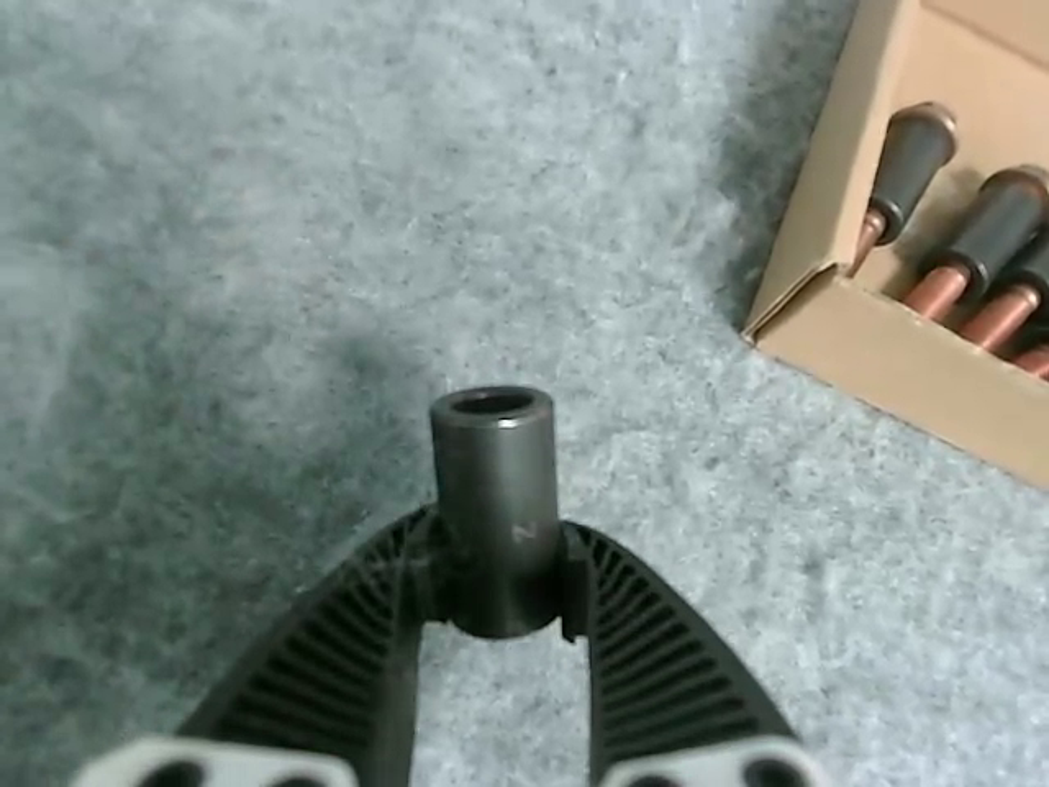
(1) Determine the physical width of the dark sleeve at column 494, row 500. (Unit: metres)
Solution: Something like 0.017 metres.
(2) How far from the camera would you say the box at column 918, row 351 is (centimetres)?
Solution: The box at column 918, row 351 sits about 16.4 centimetres away.
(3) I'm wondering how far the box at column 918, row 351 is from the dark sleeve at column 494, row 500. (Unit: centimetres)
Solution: Straight line: 11.2 centimetres.
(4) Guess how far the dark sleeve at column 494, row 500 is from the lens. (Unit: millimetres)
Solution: Estimated at 101 millimetres.
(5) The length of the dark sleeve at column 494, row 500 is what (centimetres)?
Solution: Somewhere around 3.7 centimetres.
